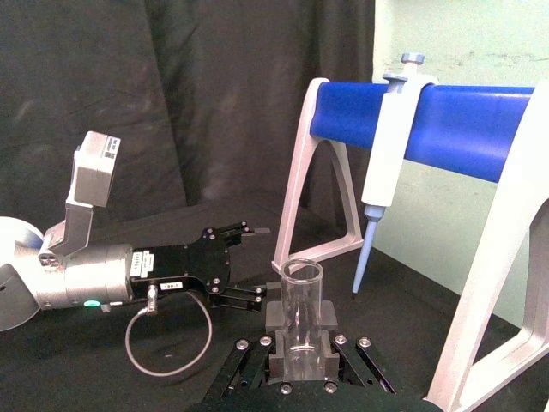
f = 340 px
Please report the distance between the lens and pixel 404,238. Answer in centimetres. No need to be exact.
90 cm.
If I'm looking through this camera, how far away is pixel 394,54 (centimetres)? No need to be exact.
77 cm.
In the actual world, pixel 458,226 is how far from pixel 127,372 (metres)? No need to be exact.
0.70 m.
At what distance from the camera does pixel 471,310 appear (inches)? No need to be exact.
10 in.
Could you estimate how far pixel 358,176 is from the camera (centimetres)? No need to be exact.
88 cm.
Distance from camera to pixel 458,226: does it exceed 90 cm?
Nope.
